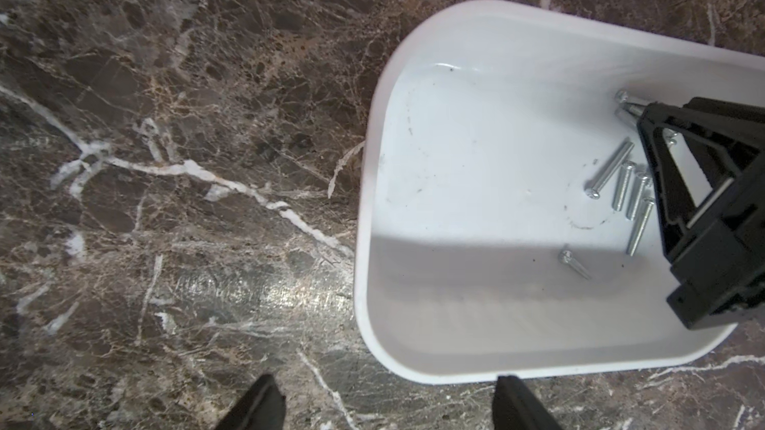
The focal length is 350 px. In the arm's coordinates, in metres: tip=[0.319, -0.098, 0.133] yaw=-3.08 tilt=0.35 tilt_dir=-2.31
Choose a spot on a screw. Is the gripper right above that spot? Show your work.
Screw: pixel (592, 191)
Spot straight below the gripper: (358, 301)
Offset right in the image ≈ 0.168 m
Offset up in the image ≈ 0.023 m
Image right, in the arm's axes = (cos(yaw), sin(yaw)) = (cos(-3.08), sin(-3.08)) = (-0.998, -0.062)
Image up, in the arm's axes = (-sin(yaw), cos(yaw)) = (0.062, -0.998)
Move = offset right × image right + offset up × image up = 0.168 × (-0.998, -0.062) + 0.023 × (0.062, -0.998) = (-0.166, -0.033) m
Goal = tip + move = (0.319, -0.098) + (-0.166, -0.033) = (0.153, -0.131) m
Distance to move = √((-0.166)² + (-0.033)²) = 0.169 m
Lined up (within 0.02 m)? 0.169 ≥ 0.02, so no
